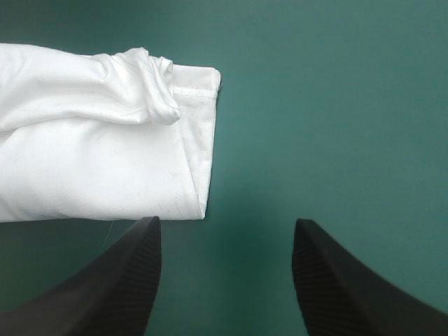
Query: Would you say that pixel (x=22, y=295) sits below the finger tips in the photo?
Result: yes
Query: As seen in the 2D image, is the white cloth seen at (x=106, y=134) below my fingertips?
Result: no
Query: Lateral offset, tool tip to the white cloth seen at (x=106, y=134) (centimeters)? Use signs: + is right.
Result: -9.4
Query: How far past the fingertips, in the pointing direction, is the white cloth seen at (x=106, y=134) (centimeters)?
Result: 16.0
